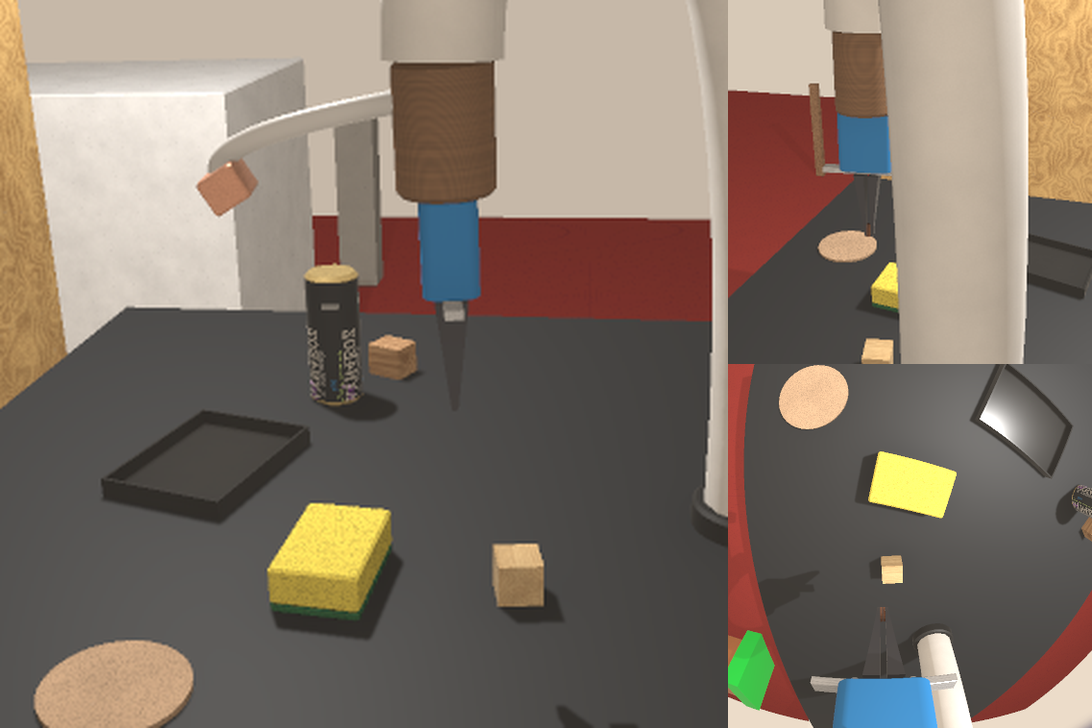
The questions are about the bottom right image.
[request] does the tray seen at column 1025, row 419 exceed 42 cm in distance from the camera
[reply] no
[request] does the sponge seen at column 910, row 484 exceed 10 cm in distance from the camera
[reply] yes
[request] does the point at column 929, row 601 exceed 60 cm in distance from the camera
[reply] no
